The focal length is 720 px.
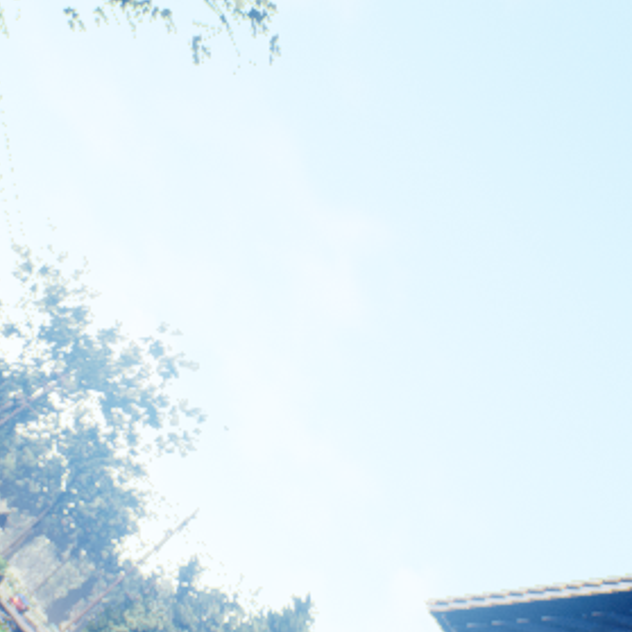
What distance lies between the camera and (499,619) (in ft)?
42.9

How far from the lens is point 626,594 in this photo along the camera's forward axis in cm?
1141

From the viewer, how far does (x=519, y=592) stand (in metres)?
12.5

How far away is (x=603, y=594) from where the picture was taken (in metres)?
11.5

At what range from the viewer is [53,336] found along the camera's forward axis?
54.2 meters

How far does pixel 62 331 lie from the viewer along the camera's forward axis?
186 feet

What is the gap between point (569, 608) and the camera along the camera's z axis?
477 inches
